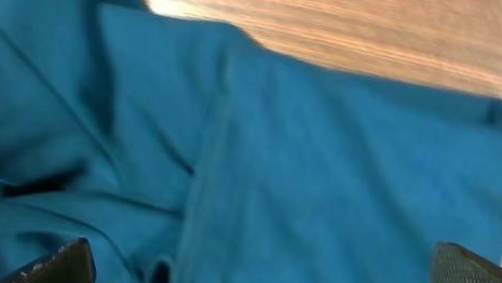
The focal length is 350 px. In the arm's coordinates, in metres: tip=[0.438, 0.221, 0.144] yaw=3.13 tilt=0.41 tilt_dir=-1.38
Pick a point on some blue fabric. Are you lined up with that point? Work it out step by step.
Blue fabric: pixel (255, 169)
Spot straight below the gripper: (287, 181)
Error right in the image ~ -0.020 m
Error up in the image ~ 0.007 m
Image right, in the arm's axes = (cos(yaw), sin(yaw)) = (cos(3.13), sin(3.13)) = (-1.000, 0.012)
Image up, in the arm's axes = (-sin(yaw), cos(yaw)) = (-0.012, -1.000)
Move = error right * image right + error up * image up = -0.020 * (-1.000, 0.012) + 0.007 * (-0.012, -1.000) = (0.020, -0.007) m
Goal = tip + move = (0.438, 0.221) + (0.020, -0.007) = (0.458, 0.214) m
Length of the move = sqrt(0.020**2 + (-0.007)**2) = 0.021 m
Lined up (within 0.02 m)? 0.021 >= 0.02, so no
